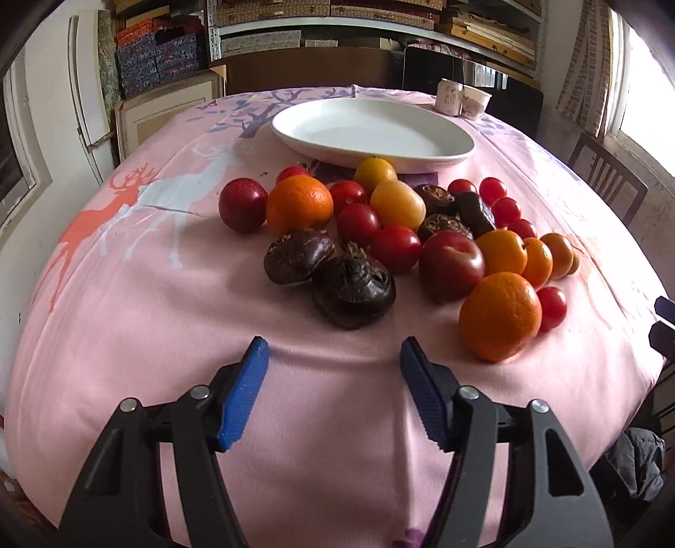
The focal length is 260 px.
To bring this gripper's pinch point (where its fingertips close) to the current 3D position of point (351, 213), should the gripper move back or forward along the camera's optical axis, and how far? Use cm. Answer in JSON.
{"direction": "forward", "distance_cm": 3.1}

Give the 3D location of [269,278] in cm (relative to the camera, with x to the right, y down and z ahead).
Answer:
(-3.6, 0.0, 14.3)

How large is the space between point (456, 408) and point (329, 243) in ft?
0.336

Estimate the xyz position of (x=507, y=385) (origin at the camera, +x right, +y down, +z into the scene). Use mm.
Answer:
(88, 55, 102)

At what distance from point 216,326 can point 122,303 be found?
78 mm

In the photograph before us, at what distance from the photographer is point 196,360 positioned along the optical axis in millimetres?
115

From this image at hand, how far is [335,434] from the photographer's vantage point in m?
0.094

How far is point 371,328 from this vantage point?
13.5cm

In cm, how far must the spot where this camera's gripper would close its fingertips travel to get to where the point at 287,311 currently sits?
3.1

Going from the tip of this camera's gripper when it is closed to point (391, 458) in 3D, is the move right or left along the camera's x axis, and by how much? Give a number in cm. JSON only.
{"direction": "right", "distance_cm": 2.4}

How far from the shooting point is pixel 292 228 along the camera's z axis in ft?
0.515

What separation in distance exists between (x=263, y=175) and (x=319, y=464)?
245 mm

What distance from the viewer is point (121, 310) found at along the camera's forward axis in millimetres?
126

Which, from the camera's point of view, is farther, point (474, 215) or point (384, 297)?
point (474, 215)

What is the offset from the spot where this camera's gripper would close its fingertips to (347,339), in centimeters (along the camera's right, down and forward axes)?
(0.7, -0.3, 0.0)

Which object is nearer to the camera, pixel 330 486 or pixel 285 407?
pixel 330 486

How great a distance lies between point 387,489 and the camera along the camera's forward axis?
7.5cm

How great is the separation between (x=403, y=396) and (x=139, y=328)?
0.151m

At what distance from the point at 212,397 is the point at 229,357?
52 mm

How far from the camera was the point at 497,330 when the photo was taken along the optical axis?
0.329 feet

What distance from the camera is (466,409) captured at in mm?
62

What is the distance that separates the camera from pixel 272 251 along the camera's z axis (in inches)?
5.55

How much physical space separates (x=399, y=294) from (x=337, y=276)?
0.044 meters

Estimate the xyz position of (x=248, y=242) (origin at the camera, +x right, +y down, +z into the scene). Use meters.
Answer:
(-0.060, -0.025, 0.176)

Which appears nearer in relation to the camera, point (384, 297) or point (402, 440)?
point (402, 440)

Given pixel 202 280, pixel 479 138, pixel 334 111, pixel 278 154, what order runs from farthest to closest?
pixel 479 138
pixel 334 111
pixel 278 154
pixel 202 280

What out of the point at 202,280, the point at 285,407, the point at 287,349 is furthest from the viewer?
the point at 202,280
